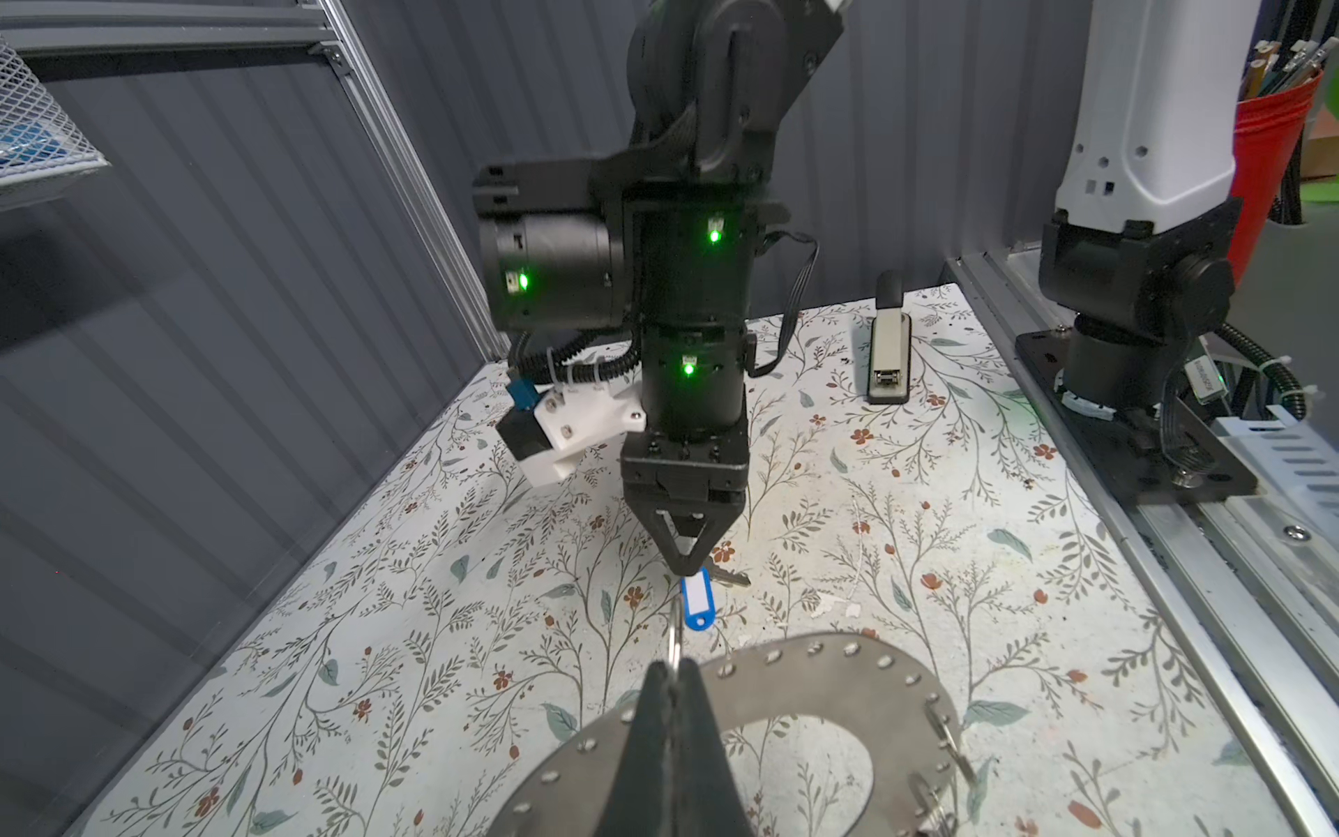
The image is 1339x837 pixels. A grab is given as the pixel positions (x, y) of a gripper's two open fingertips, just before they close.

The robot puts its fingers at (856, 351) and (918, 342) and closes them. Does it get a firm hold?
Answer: Yes

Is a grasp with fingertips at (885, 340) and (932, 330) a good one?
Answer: No

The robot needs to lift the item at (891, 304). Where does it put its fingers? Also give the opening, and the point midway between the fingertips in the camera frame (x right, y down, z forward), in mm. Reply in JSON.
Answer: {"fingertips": [[863, 342], [912, 340]], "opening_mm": 46, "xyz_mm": [222, -74, 479]}

